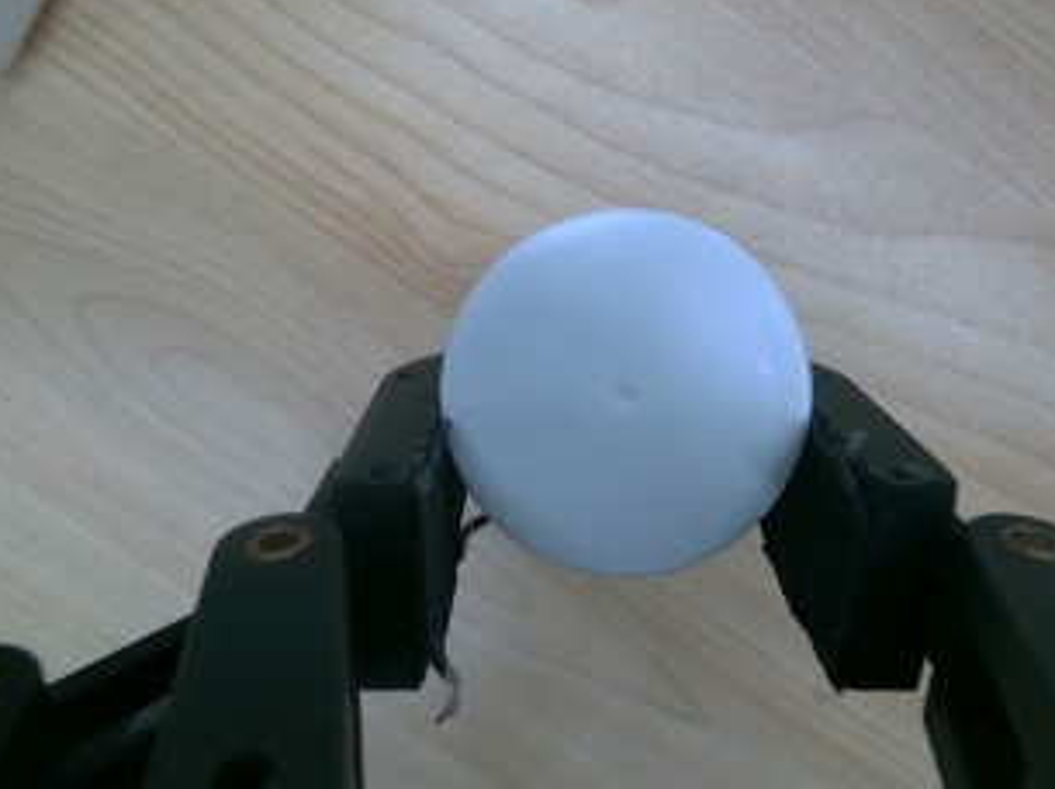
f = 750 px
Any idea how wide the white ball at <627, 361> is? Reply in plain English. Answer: Somewhere near 4 cm.
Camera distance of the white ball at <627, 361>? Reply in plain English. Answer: Looks like 8 cm.
